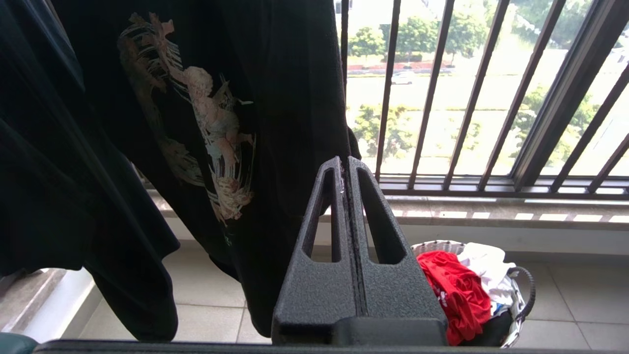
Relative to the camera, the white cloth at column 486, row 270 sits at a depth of 87.5cm.
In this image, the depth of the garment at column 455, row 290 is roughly 74.1cm.
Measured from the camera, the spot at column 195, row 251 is 138.1cm away.
